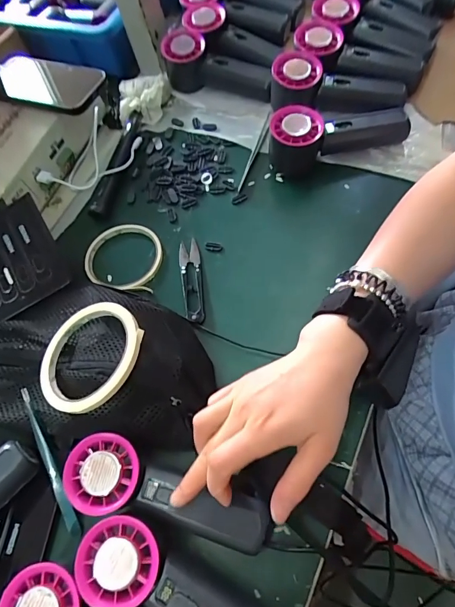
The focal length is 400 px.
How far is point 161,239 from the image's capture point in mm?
453

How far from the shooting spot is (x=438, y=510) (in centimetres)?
39.6

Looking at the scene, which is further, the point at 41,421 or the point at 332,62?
the point at 332,62

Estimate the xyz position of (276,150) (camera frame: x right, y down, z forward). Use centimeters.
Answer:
(5.8, -18.1, 47.0)

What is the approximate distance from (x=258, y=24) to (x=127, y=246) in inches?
14.75

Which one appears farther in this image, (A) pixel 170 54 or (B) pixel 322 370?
(A) pixel 170 54

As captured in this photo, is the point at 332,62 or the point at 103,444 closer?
the point at 103,444

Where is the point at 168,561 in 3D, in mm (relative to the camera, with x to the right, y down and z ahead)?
(-43, 187, 289)

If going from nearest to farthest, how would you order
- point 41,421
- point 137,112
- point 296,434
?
point 296,434, point 41,421, point 137,112

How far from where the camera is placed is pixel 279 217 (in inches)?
18.14

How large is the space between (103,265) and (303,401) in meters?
0.284

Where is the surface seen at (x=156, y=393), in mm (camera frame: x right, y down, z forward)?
(-58, 74, 323)

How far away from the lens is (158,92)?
0.517 meters

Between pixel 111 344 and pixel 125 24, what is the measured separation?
0.453m

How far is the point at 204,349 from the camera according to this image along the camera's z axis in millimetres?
388

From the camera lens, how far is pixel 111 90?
536 mm

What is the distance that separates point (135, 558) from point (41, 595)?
6.7cm

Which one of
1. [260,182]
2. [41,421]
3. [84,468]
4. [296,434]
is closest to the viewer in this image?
[296,434]

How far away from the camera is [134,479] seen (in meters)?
0.303

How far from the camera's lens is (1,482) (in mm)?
331

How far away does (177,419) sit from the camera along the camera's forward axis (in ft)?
1.090

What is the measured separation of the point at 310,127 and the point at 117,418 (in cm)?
35.4

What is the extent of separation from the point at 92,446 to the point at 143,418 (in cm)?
4.4
